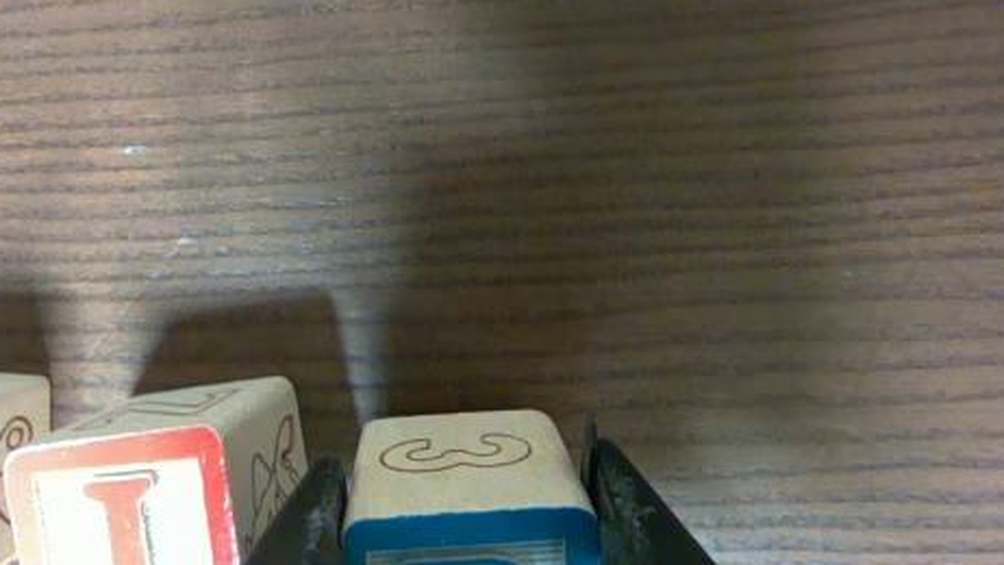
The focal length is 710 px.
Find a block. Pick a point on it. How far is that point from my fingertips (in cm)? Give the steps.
Where the fingertips would meet: pixel (450, 518), depth ≈ 9.5 cm
Block: pixel (470, 524), depth ≈ 8.0 cm
Ahead = object depth - fingertip depth = 8.0 - 9.5 = -1.5 cm
Right of the fingertips ≈ 0.2 cm
Down from the fingertips ≈ -0.5 cm
Straight-line distance = sqrt(ahead^2 + right^2 + down^2) = sqrt((-1.5)^2 + 0.2^2 + (-0.5)^2) = 1.6 cm
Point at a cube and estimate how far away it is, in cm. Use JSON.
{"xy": [151, 490], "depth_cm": 8.9}
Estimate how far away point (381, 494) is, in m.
0.09
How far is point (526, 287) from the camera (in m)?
0.11
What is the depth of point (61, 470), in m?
0.09
